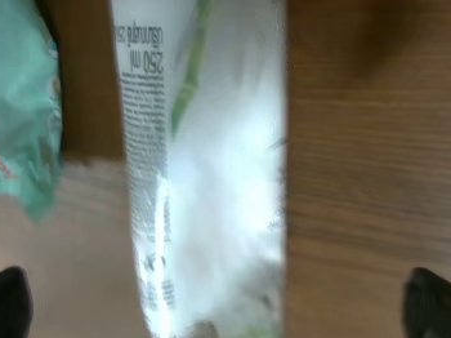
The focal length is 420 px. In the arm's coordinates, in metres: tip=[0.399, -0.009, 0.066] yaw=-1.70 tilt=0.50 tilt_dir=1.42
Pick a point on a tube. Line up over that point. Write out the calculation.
Tube: pixel (204, 165)
Spot straight below the gripper: (308, 159)
Offset right in the image ≈ -0.010 m
Offset up in the image ≈ 0.023 m
Image right, in the arm's axes = (cos(yaw), sin(yaw)) = (cos(-1.70), sin(-1.70)) = (-0.129, -0.992)
Image up, in the arm's axes = (-sin(yaw), cos(yaw)) = (0.992, -0.129)
Move = offset right × image right + offset up × image up = -0.010 × (-0.129, -0.992) + 0.023 × (0.992, -0.129) = (0.024, 0.007) m
New position = tip + move = (0.399, -0.009) + (0.024, 0.007) = (0.423, -0.002) m
Length of the move = √(0.024² + 0.007²) = 0.025 m
Lined up before moving (within 0.02 m)? 0.025 ≥ 0.02, so no
